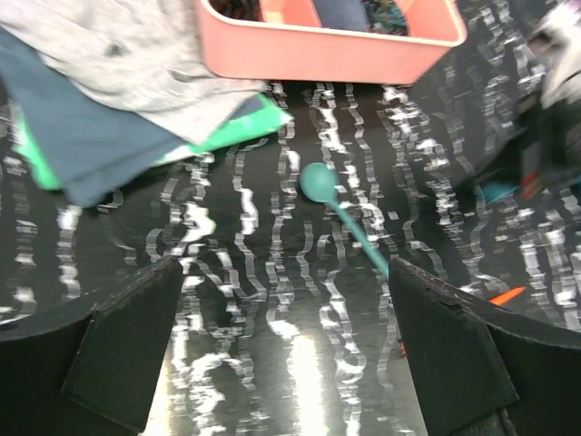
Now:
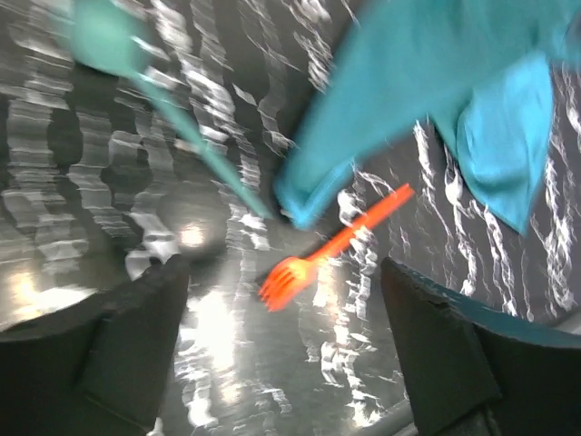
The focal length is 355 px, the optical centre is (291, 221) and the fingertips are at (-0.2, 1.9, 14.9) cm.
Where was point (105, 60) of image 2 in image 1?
[319, 197]
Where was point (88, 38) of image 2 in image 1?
[311, 185]
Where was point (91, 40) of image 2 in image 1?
[312, 186]
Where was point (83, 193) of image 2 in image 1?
[302, 268]
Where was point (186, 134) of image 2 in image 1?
[356, 236]
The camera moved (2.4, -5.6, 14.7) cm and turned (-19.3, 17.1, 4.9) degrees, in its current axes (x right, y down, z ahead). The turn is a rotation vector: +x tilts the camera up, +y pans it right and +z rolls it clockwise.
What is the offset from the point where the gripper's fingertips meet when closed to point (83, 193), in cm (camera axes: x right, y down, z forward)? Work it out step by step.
Same point in image 1: (302, 268)
Lens distortion: small
With the camera's turn undone = (302, 268) rotated by (19.3, -17.1, -4.9) degrees = (191, 149)
Shift in x = 191 - 83 = 108 px
Pixels from centre = 191 - 291 = -100 px
Depth = (focal length · move right - pixels from centre · move ahead) / shift = (355 · 2.4 - (-100) · 14.7) / 108 = (852 - (-1470)) / 108 = 2322 / 108 = 21.5 cm
Right of the camera = (x - centre x) · depth / focal length = (83 - 291) · 21.5 / 355 = -12.6 cm
Down from the camera = (y - centre y) · depth / focal length = (193 - 221) · 21.5 / 355 = -1.7 cm
From the fingertips = (right, down, depth) - fingertips = (-12.6, -1.7, 21.5) - (-0.2, 1.9, 14.9) = (-12.4, -3.6, 6.6) cm
Between the fingers? no
